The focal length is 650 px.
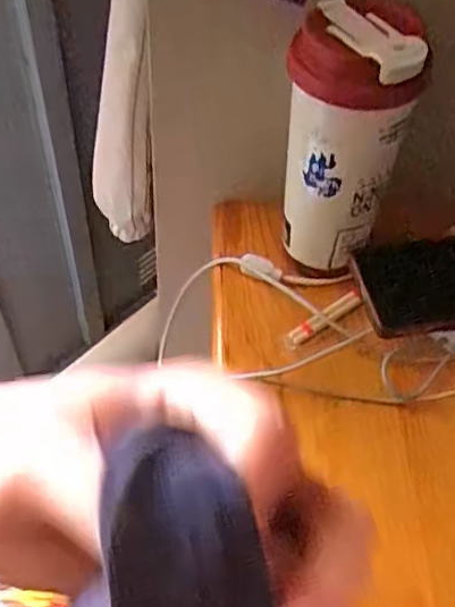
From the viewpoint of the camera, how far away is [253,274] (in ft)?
1.741

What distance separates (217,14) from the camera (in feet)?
1.583

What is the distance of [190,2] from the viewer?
0.452 meters

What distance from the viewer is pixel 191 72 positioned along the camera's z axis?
57.2 centimetres

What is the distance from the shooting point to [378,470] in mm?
426

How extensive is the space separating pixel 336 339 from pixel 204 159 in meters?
0.313

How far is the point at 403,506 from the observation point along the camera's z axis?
0.411 m

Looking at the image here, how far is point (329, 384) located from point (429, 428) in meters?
0.075

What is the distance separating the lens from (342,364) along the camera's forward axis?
464mm

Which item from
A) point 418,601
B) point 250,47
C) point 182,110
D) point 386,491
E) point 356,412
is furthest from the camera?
point 182,110

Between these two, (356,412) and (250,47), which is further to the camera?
(250,47)

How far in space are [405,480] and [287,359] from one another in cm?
12.1

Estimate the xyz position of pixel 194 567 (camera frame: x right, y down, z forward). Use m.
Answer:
(-0.007, 0.055, 0.133)

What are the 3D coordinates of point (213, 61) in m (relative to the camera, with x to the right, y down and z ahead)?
(-0.011, -0.201, 0.558)

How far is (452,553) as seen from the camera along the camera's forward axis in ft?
1.295

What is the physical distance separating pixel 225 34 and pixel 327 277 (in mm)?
205

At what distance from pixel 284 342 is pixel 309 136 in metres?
0.150

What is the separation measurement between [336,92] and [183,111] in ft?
0.764

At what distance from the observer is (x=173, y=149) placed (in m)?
0.689

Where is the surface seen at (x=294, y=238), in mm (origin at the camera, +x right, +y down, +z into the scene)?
(53, -51, 521)

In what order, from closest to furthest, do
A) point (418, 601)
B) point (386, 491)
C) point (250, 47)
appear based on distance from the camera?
point (418, 601) → point (386, 491) → point (250, 47)

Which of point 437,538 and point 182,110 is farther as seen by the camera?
point 182,110
